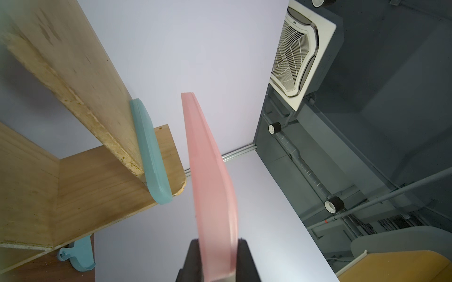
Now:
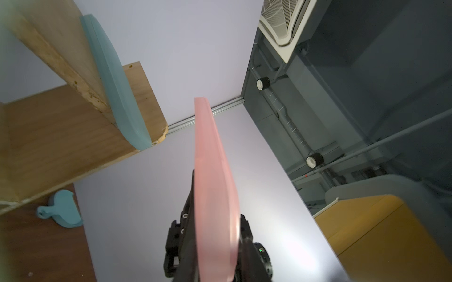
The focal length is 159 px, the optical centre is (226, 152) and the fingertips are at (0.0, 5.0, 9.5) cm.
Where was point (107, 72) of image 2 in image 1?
[145, 143]
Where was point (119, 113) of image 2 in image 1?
[150, 175]
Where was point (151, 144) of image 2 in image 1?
[171, 197]
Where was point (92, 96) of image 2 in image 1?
[132, 165]
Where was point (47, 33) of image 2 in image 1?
[112, 129]
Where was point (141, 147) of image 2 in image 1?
[163, 202]
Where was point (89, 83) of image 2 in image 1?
[132, 156]
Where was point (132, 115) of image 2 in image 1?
[160, 176]
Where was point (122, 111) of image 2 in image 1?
[153, 174]
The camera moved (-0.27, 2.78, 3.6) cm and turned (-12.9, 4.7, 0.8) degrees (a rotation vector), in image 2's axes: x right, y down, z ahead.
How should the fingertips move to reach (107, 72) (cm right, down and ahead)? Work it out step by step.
In image 1: (145, 143)
Lens distortion: small, but non-square pixels can throw off triangulation
Estimated depth: about 20.8 cm
Right of the camera: about -15.6 cm
Down from the camera: about -9.9 cm
Offset = (right, down, depth) - fingertips = (-15.6, -9.9, 20.8) - (0.0, 5.0, 9.5) = (-15.6, -14.9, 11.3) cm
Would closing now pinch that exact spot? no
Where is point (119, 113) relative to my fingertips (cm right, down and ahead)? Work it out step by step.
In image 1: (150, 175)
Lens distortion: small, but non-square pixels can throw off triangulation
Estimated depth: about 20.0 cm
Right of the camera: about -13.5 cm
Down from the camera: about -4.7 cm
Offset = (right, down, depth) - fingertips = (-13.5, -4.7, 20.0) - (0.0, 5.0, 9.5) = (-13.5, -9.7, 10.5) cm
Would closing now pinch that exact spot? no
